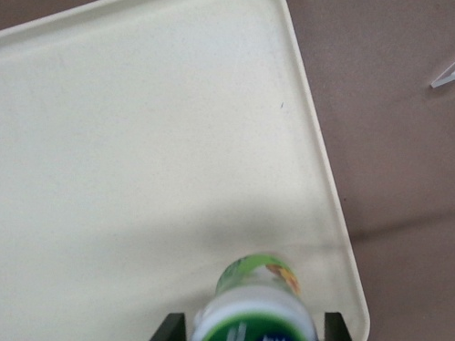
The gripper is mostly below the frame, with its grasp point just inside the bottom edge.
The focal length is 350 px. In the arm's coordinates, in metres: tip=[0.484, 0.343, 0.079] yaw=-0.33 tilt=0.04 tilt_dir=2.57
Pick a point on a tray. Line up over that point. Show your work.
Tray: at (154, 152)
Spot straight below the gripper: (257, 324)
Gap right in the picture ≈ -0.073 m
Gap up in the picture ≈ 0.078 m
Picture right, in the arm's axes = (cos(yaw), sin(yaw)) = (cos(-0.33), sin(-0.33)) = (0.946, -0.324)
Picture up, in the arm's axes = (-sin(yaw), cos(yaw)) = (0.324, 0.946)
Move = gap right * picture right + gap up * picture up = -0.073 * (0.946, -0.324) + 0.078 * (0.324, 0.946) = (-0.044, 0.097) m
Goal = tip + move = (0.484, 0.343) + (-0.044, 0.097) = (0.440, 0.440) m
Length of the move = sqrt((-0.044)^2 + 0.097^2) = 0.107 m
Already lined up (within 0.02 m)? 0.107 >= 0.02, so no
